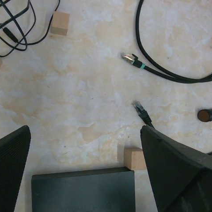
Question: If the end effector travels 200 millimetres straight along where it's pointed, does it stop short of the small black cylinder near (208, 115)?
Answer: no

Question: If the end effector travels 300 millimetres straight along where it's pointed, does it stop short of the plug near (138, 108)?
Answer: no

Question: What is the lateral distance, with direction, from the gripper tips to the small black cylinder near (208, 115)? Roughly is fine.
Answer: right by 22 centimetres

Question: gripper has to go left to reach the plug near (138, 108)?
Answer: no

